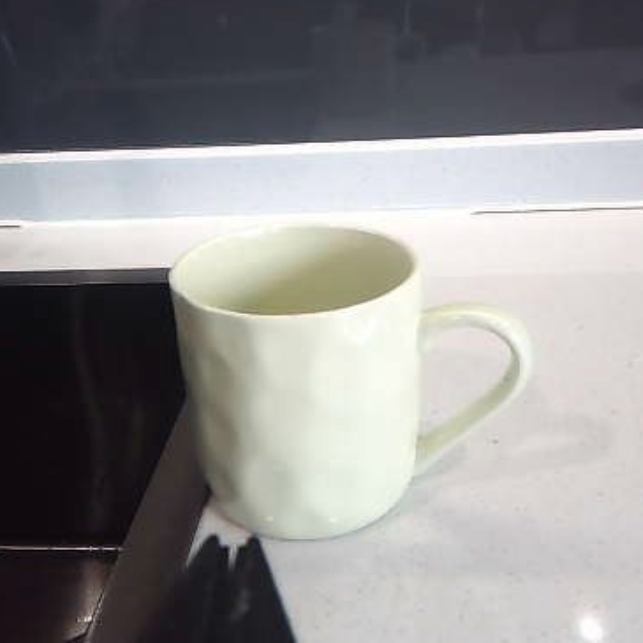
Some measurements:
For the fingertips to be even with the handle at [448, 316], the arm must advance 16 centimeters.
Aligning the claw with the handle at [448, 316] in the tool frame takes 5 centimeters right and 8 centimeters down.
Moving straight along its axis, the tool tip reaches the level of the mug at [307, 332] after 13 centimeters.
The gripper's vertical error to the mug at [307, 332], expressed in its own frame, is 6 centimeters down.
